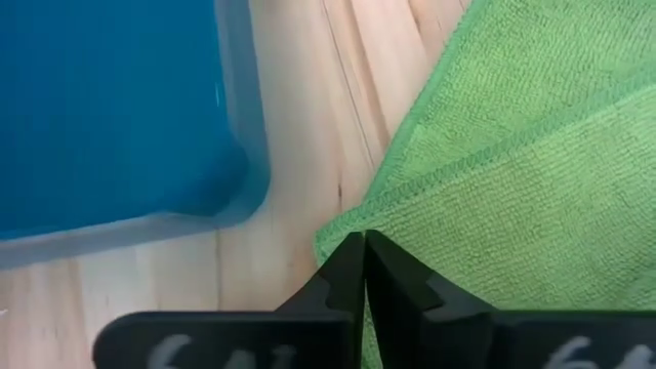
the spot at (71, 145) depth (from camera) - 0.139 metres
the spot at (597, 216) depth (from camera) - 0.115 metres
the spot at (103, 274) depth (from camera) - 0.124 metres
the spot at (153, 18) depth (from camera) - 0.151 metres
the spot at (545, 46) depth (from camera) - 0.132 metres
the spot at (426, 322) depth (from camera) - 0.054 metres
